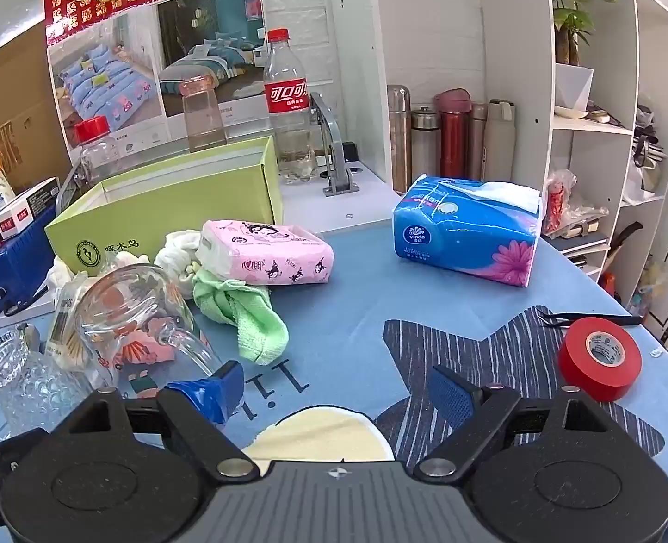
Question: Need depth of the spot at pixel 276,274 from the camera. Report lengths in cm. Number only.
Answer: 26.8

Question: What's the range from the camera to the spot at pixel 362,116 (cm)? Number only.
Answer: 50.8

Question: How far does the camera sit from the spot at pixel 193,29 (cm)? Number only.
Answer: 44.3

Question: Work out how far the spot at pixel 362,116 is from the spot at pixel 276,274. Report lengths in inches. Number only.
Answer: 14.0

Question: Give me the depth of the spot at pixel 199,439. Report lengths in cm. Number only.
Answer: 6.3

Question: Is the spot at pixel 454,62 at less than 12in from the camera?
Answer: No

